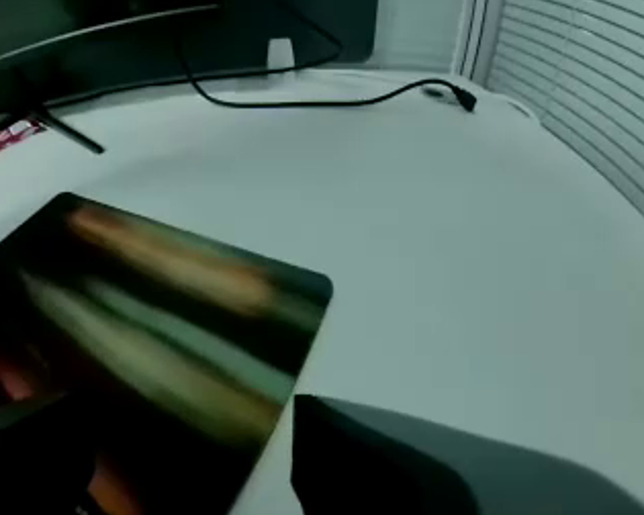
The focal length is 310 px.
The spot at (352, 309) appears at a camera distance of 0.162 m.
How much farther the spot at (303, 39) is than the spot at (270, 411) from the camera: 0.273 m.
Measured from the camera, the spot at (99, 485) is 0.088 m away.
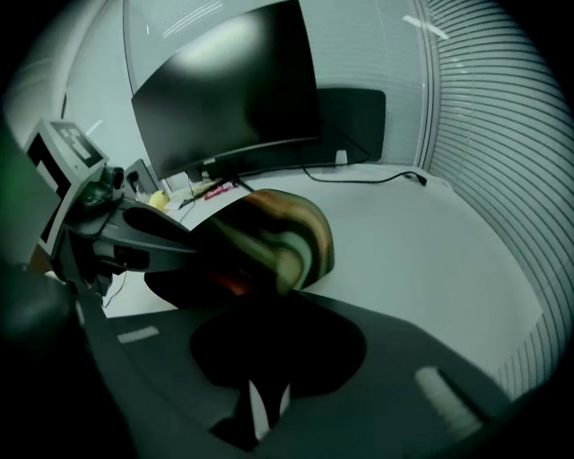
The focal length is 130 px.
The spot at (282, 160) appears at a camera distance of 0.448 m.
How much farther the spot at (313, 165) is than the spot at (376, 227) from the camera: 0.245 m.
Measured from the camera, the spot at (377, 227) is 0.197 m away.
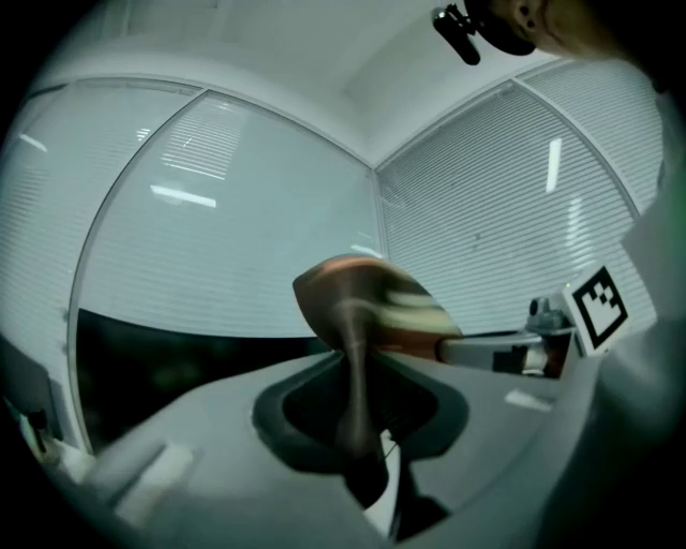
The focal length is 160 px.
The spot at (273, 168) appears at a camera distance of 0.572 m.
How much farther the spot at (453, 249) is than the spot at (207, 337) from the camera: 0.355 m.
Measured from the camera, the spot at (462, 172) is 0.576 m away.
